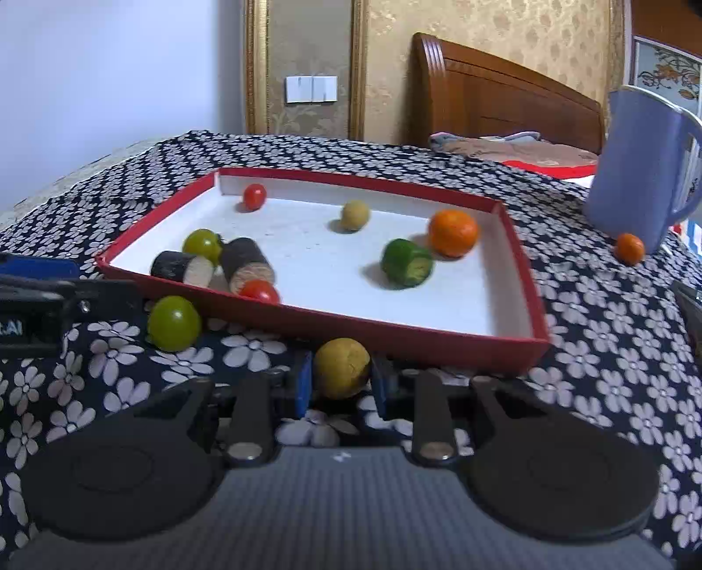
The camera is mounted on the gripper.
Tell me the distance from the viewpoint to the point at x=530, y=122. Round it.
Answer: Depth: 130 cm.
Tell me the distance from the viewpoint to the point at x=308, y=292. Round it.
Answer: Depth: 23 cm.
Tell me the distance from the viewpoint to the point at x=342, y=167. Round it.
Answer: Depth: 48 cm.
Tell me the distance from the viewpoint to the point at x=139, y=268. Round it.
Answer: Depth: 25 cm.
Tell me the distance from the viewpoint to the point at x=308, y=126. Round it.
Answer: Depth: 102 cm.
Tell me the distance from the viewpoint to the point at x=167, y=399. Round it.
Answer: Depth: 7 cm.
